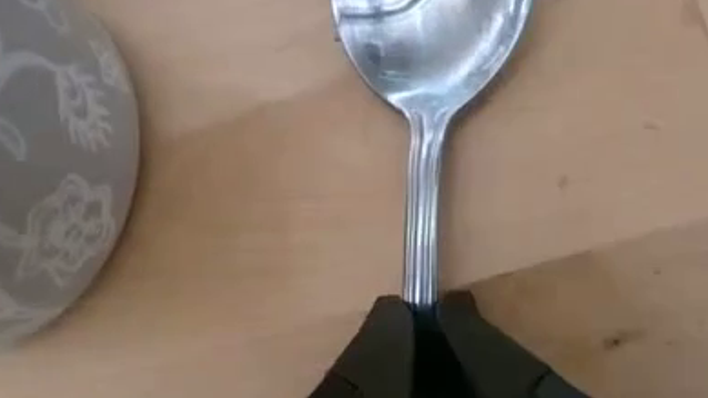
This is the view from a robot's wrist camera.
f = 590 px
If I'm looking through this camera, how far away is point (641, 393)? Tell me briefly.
87 mm from the camera.
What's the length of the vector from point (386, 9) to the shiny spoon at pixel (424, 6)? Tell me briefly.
Best guess: 7 mm.
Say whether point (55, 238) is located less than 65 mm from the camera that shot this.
no
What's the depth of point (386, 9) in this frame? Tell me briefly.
Somewhere near 103 mm.
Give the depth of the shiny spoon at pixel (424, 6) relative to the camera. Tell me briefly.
That's 101 mm.
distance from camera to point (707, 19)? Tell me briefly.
92 mm.
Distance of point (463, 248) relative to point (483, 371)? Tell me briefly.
My estimate is 28 mm.
